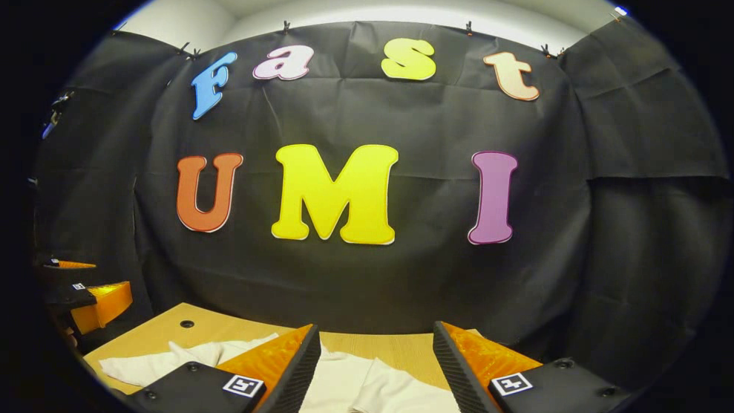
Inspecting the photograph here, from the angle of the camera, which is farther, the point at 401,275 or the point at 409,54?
the point at 409,54

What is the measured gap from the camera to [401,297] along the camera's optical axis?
2.271 feet

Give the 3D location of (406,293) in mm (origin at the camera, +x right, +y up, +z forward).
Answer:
(122, -306, 692)

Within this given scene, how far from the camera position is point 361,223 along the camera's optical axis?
0.701m

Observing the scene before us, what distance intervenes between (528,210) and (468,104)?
0.492 m

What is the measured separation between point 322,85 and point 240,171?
46.2cm

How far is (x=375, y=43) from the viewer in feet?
2.661

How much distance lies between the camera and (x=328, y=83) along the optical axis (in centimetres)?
78.0

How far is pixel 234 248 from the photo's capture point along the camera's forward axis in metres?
0.706

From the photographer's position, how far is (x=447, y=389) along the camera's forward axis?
1.200ft

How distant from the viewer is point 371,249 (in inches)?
27.40

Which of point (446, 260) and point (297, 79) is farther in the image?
point (297, 79)

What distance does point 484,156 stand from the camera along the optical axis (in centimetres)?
71.7

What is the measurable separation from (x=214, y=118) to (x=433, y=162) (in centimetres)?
87.7

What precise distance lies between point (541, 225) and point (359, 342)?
0.762m

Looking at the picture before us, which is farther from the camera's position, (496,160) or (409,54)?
(409,54)

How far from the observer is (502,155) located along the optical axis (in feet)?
2.338

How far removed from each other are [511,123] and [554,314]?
0.850 metres

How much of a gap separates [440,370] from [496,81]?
3.831 feet

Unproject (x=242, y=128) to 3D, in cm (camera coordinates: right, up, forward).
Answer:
(-46.6, 33.3, 76.2)

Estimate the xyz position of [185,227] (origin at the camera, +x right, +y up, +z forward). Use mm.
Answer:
(-697, -78, 718)
